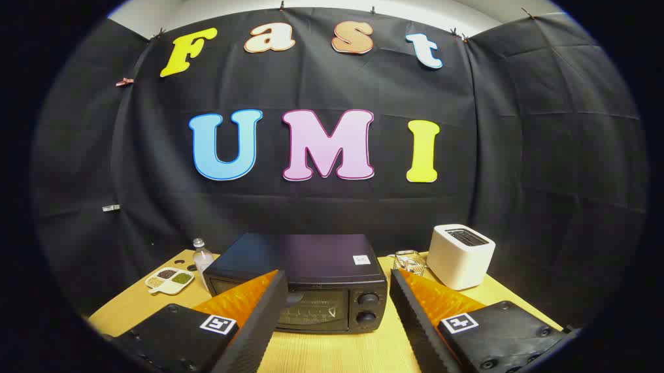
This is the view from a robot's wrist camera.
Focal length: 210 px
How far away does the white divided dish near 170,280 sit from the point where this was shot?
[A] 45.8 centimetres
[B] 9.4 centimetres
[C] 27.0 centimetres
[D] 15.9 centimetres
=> A
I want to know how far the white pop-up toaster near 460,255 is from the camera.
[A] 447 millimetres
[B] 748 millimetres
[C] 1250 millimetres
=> A
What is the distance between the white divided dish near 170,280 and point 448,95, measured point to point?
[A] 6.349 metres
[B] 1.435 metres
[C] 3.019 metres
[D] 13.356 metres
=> B
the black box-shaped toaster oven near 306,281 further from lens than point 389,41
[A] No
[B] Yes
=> A
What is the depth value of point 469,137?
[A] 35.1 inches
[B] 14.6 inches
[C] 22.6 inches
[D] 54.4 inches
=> A
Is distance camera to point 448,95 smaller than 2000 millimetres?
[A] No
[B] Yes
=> B
